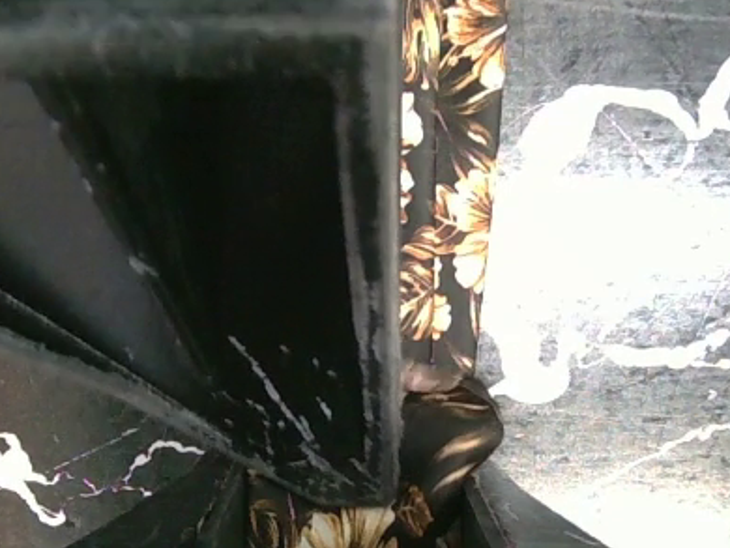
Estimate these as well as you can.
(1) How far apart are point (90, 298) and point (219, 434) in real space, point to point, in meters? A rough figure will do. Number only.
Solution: 0.03
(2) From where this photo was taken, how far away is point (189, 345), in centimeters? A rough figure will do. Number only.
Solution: 8
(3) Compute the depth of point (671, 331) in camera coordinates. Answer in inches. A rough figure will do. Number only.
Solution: 6
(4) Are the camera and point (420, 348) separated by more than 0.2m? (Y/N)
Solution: N.
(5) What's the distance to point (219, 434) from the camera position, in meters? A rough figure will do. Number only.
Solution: 0.10
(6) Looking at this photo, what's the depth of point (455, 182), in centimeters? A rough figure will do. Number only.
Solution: 13
